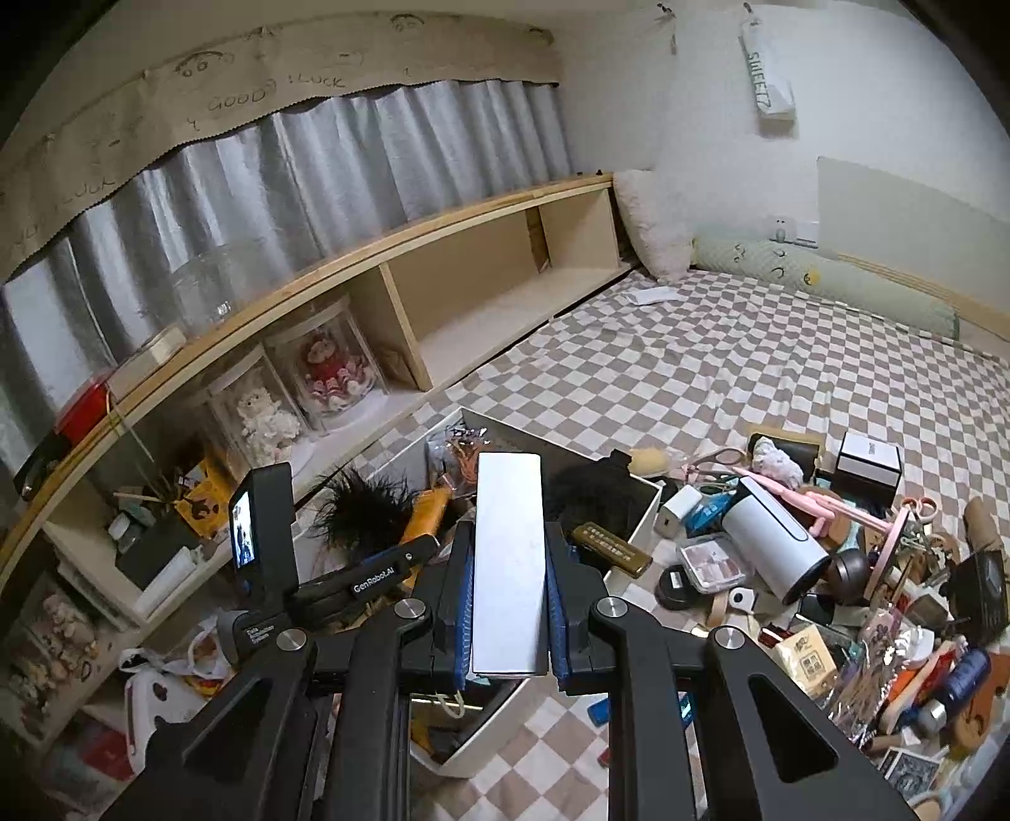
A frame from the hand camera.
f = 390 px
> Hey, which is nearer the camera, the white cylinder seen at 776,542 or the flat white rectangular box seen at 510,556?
The flat white rectangular box is closer to the camera.
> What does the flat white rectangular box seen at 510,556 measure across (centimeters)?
Probably around 1.9 cm.
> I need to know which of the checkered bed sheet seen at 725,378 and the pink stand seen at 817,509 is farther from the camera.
The checkered bed sheet is the farther one.
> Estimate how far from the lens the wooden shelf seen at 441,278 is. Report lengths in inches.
That's 35.9 in.
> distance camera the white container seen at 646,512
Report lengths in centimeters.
32.0 cm from the camera.
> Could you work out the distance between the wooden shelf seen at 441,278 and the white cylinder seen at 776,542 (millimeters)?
About 896 mm.
